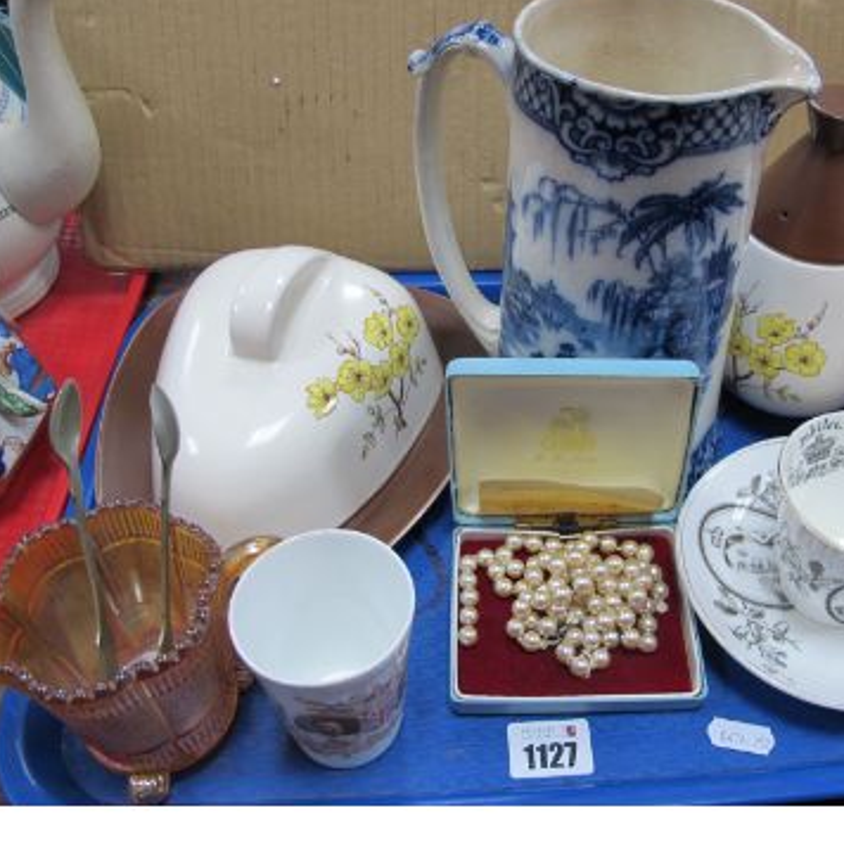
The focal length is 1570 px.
Looking at this photo, what's the depth of the brown ceramic dish located at (371, 518)?
Answer: Close to 0.723m.
Tell me if the blue and white ceramic piece located at (619, 171) is farther away than the jewellery presentation box located at (565, 496). Yes or no?
Answer: no
The white saucer located at (816, 650) or the spot at pixel (212, 188), farther from camera?
Answer: Farther: the spot at pixel (212, 188)
What depth does the camera see the spot at pixel (432, 67) at?
Answer: That's 0.662m.
How far away from the viewer does the spot at pixel (164, 67) sit?
Answer: It's about 0.798m away.
